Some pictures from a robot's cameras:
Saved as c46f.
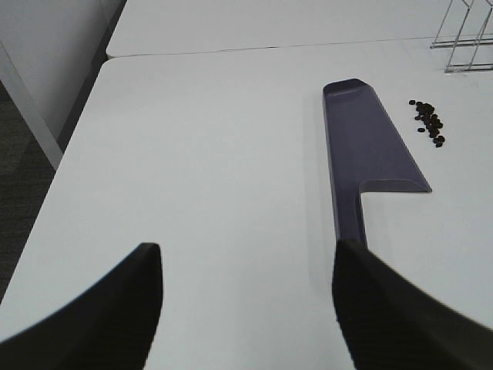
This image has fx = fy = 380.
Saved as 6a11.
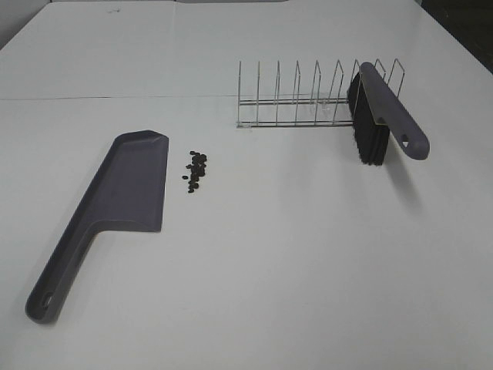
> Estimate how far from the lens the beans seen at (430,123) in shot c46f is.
~539 millimetres
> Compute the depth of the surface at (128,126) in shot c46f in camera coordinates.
~569 millimetres
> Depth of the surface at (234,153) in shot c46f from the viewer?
~517 millimetres
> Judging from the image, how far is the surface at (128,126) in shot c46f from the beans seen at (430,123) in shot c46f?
~436 millimetres
